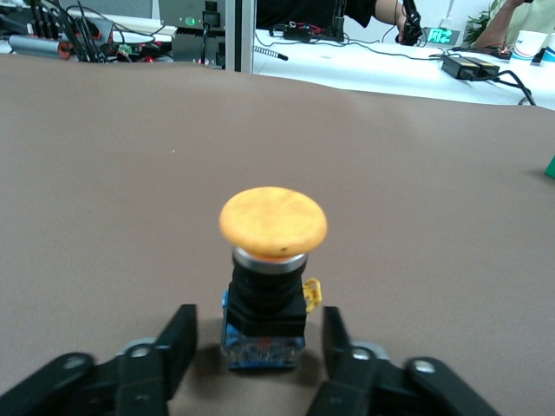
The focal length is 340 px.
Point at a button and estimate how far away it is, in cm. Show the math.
Pixel: (273, 227)
Edge pixels: (218, 223), (327, 223)
Apparent span = 327 − 218 = 109 px
Real span ≈ 3.8 cm
Distance = focal length × real span ÷ apparent span = 340 × 3.8 ÷ 109 = 11.9 cm
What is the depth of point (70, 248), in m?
0.20
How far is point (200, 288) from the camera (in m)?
0.19
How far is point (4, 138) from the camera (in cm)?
31.2
